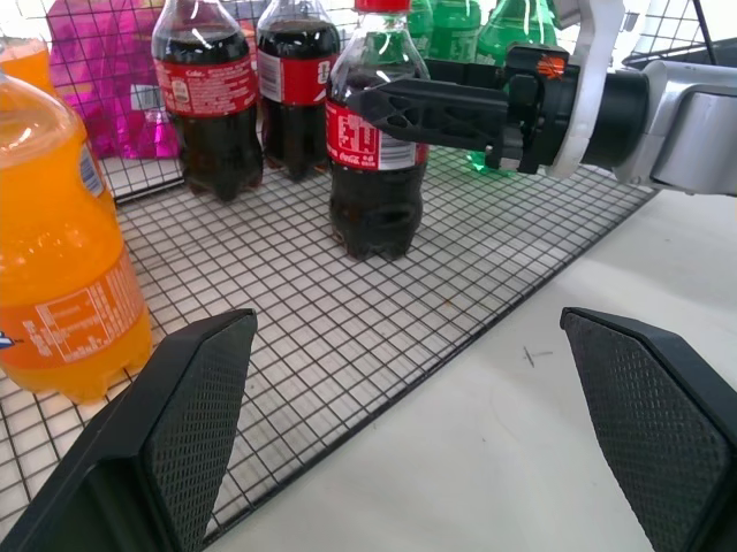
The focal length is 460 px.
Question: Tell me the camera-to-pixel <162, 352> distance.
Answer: About 0.075 metres from the camera.

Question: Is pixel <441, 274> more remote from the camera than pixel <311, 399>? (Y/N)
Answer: Y.

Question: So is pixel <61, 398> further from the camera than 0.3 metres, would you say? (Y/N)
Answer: N.

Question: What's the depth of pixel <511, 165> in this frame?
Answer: The camera is 0.217 metres from pixel <511, 165>.

